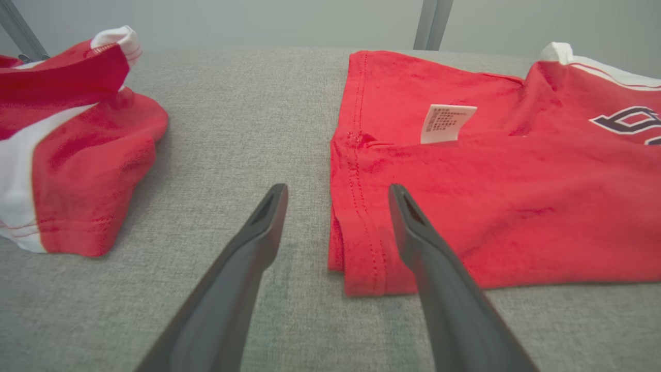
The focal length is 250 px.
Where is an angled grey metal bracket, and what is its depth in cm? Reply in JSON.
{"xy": [435, 14], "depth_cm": 54.2}
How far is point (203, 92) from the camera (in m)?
0.217
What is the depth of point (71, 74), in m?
0.132
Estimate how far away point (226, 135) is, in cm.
17.7
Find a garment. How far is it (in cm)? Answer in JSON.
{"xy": [81, 127], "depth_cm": 13.3}
